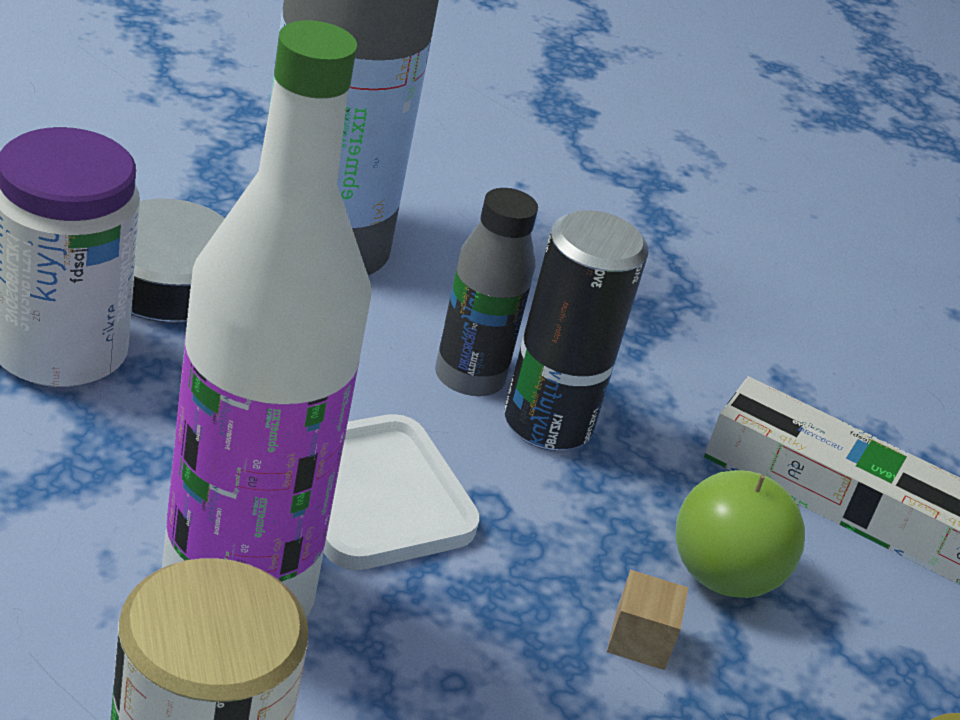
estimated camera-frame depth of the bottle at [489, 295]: 92.5 cm
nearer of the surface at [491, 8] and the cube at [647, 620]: the cube at [647, 620]
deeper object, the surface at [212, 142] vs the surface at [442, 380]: the surface at [212, 142]
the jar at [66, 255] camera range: 84.6 cm
